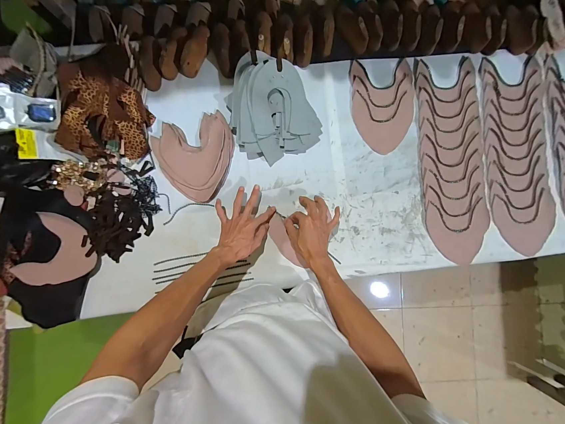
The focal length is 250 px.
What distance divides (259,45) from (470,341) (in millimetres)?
1814

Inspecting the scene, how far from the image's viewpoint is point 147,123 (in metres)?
0.624

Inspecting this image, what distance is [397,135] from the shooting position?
26.46 inches

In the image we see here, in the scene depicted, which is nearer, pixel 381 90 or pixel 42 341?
pixel 381 90

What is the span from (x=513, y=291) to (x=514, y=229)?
118.3cm

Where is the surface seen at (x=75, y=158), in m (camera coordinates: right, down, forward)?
(-0.490, -0.127, 0.592)

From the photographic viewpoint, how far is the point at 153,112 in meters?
0.649

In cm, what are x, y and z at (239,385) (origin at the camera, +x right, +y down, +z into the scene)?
(-4.5, 18.3, 26.3)

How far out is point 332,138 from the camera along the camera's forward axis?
2.178 ft

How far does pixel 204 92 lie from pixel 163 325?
0.570 meters

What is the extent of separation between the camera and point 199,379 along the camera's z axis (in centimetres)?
28.4

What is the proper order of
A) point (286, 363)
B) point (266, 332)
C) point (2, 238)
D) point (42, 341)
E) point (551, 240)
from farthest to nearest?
point (42, 341)
point (551, 240)
point (2, 238)
point (266, 332)
point (286, 363)

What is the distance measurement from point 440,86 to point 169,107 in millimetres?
740

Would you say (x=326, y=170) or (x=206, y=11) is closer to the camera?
(x=326, y=170)

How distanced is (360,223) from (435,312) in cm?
117.7

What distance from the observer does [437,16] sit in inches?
24.98

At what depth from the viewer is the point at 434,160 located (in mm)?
668

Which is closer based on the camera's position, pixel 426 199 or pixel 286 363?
pixel 286 363

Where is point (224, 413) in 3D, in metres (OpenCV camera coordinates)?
(-0.053, 0.182, 0.226)

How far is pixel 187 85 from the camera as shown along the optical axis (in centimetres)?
65.7

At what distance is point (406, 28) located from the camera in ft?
2.106

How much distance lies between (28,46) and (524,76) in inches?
48.85

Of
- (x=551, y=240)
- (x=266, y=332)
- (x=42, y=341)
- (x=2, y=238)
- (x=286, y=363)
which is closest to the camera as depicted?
(x=286, y=363)
